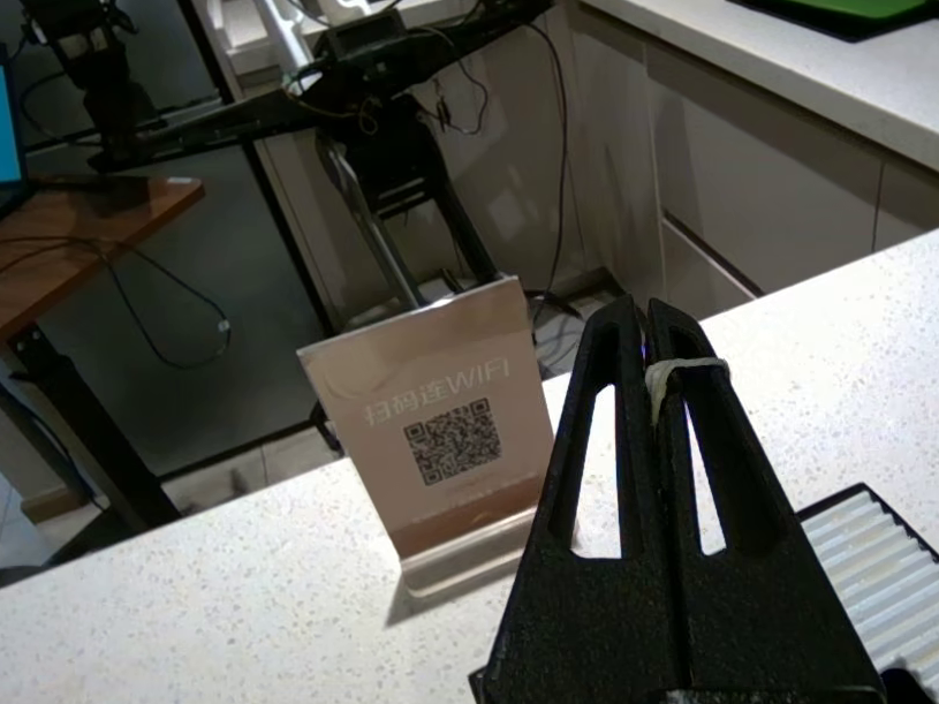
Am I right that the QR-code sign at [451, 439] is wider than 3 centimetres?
yes
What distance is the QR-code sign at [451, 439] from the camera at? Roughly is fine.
About 0.38 metres.
